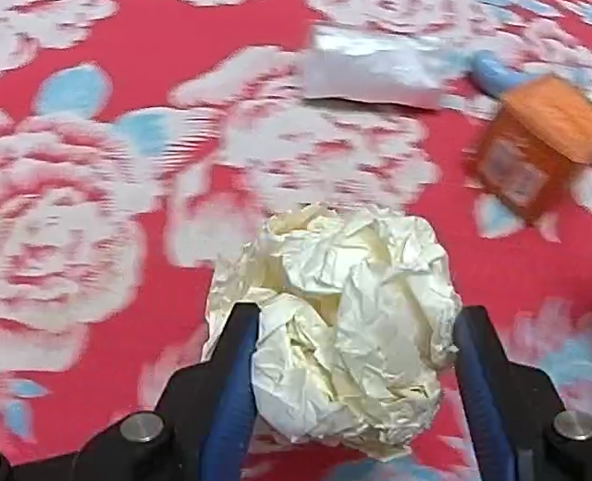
The camera sees the paper ball at x=347, y=302 at a depth of 0.109 m.
Between the worktop at x=23, y=228 and the white shiny packet at x=375, y=67, the distance is 0.165 m.
The worktop at x=23, y=228 sits 0.193 m from the camera.
When the point at x=245, y=340 and the white shiny packet at x=375, y=67 are compared by distance to the camera, the closer is the point at x=245, y=340.
The estimated depth of the point at x=350, y=122 from the camera is 0.257 m.
Looking through the camera, the point at x=248, y=318 is about 0.111 m away.
The paper ball at x=347, y=302 and the point at x=248, y=318 sit about 0.020 m from each other.
